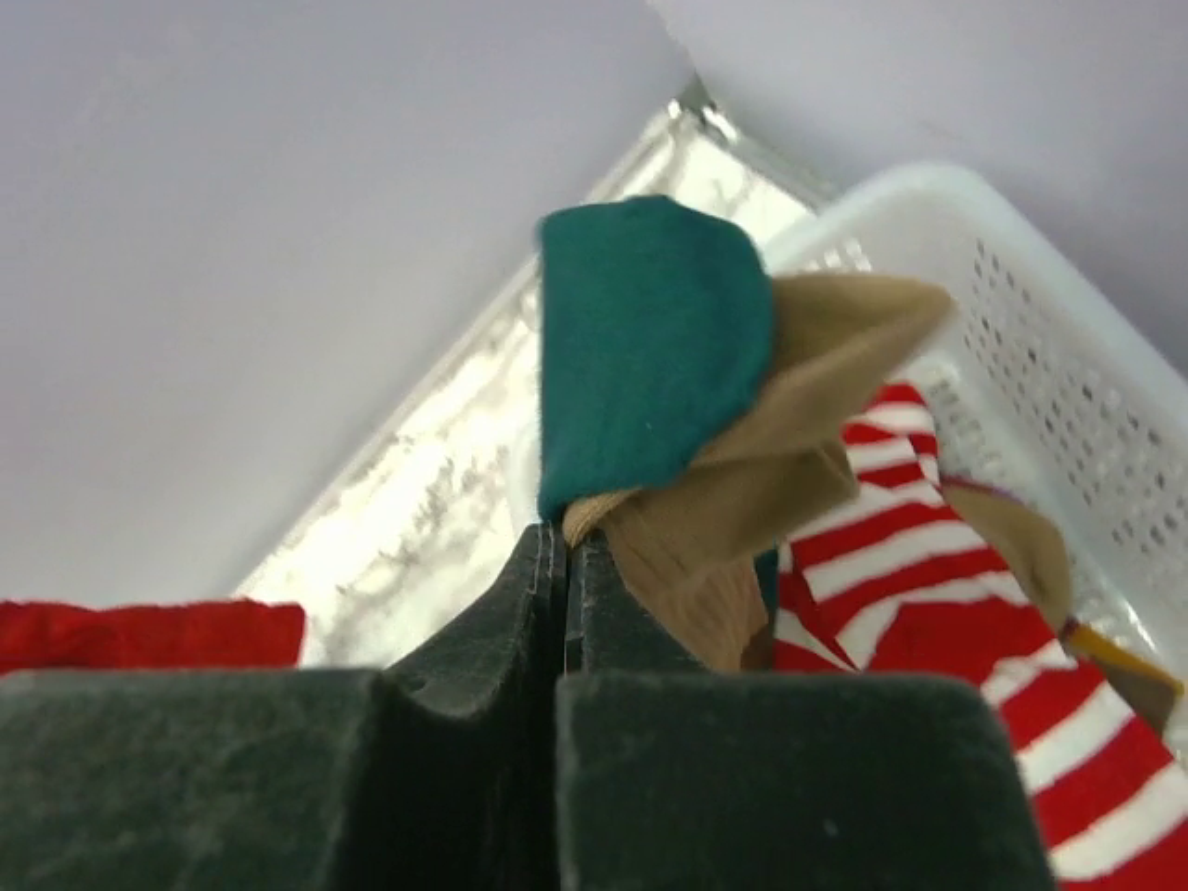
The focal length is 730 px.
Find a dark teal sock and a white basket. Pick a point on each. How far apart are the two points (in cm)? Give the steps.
Dark teal sock: pixel (658, 286), depth ≈ 15.4 cm
White basket: pixel (1058, 407), depth ≈ 30.5 cm
Difference in the image plane ≈ 18.3 cm
Depth difference = 30.5 − 15.4 = 15.1 cm
Distance = √(difference in the image plane² + depth difference²) = √(18.3² + 15.1²) = 23.7 cm
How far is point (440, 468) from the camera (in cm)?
58.4
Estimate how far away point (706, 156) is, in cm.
54.4
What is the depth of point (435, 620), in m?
0.529
